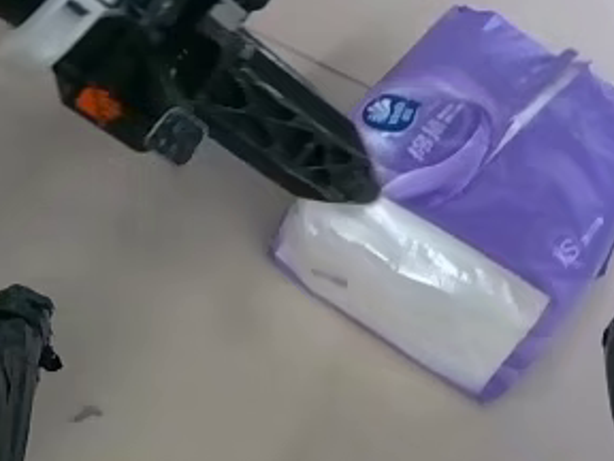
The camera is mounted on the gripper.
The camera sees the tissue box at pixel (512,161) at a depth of 25.1 centimeters.
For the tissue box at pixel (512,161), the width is 8.8 centimeters.
